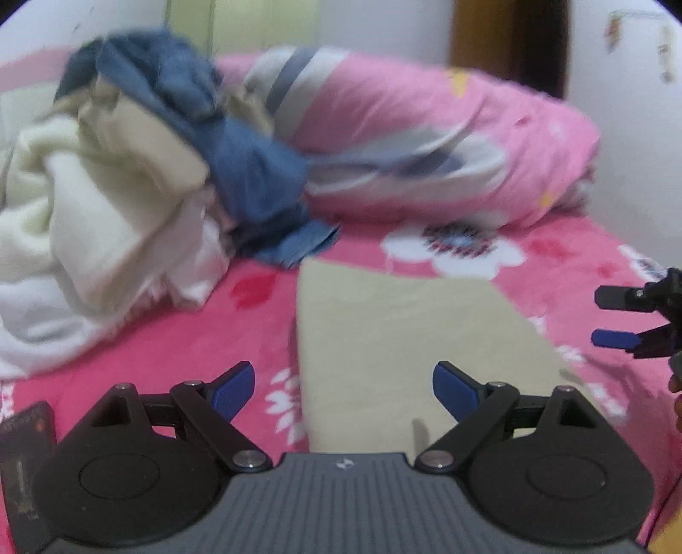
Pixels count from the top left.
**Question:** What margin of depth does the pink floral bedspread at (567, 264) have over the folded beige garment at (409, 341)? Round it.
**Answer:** 24 cm

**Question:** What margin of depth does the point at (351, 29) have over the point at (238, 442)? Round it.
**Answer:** 203 cm

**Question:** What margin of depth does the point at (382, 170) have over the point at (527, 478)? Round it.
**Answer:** 39 cm

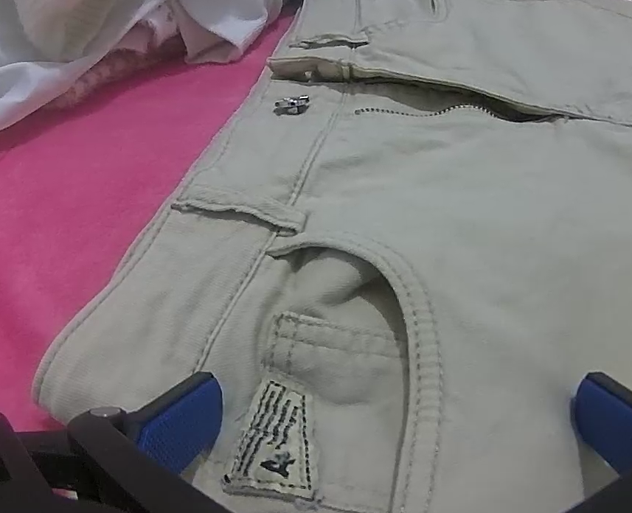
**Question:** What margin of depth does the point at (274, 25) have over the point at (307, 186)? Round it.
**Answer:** 17 cm

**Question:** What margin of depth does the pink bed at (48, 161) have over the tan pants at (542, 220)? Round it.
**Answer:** 7 cm

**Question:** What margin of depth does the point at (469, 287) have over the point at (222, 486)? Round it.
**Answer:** 3 cm

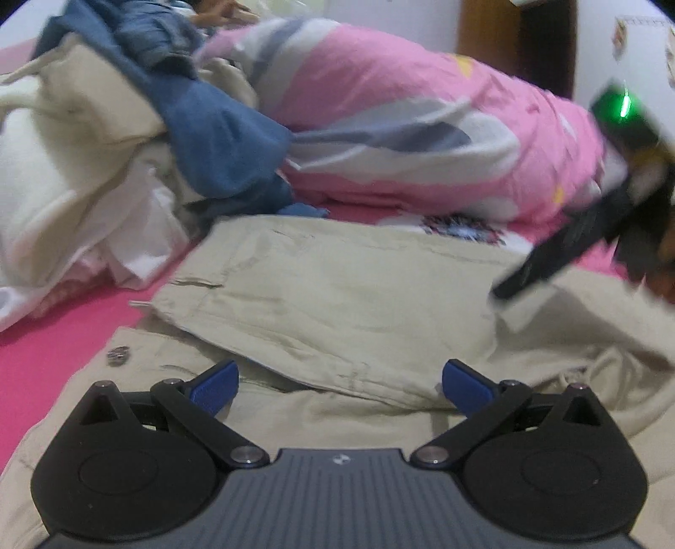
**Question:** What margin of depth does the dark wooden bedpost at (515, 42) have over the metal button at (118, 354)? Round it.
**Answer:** 155 cm

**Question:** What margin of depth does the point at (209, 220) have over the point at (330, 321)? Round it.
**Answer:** 12 cm

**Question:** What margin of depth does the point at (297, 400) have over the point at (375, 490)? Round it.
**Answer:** 9 cm

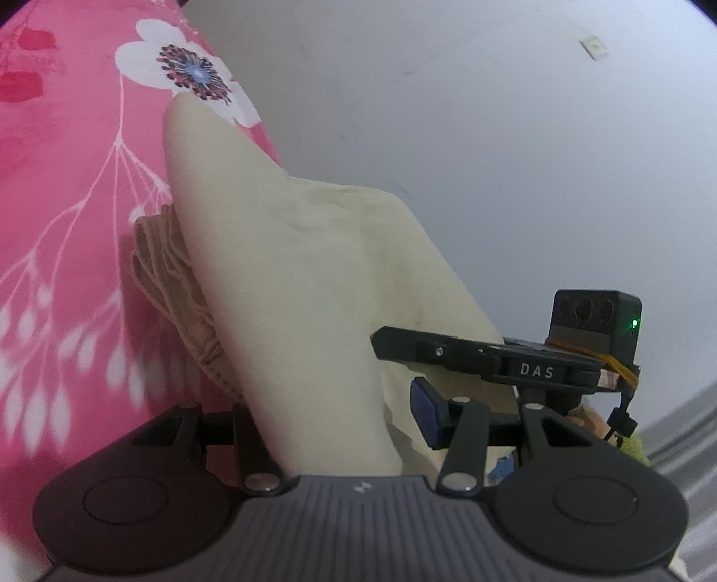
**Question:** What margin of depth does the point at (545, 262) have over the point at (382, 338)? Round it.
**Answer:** 73 cm

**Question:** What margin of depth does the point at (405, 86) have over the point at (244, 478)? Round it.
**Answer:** 82 cm

